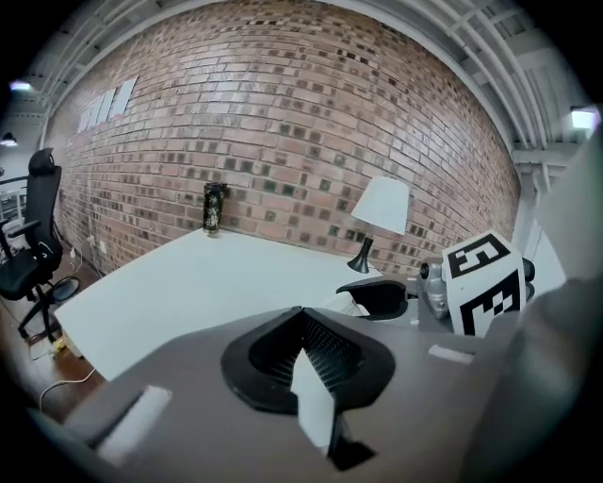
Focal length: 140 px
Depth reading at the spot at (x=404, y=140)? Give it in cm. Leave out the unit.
52.6

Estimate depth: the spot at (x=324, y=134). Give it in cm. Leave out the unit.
51.3

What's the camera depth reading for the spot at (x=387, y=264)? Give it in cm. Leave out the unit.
71.5

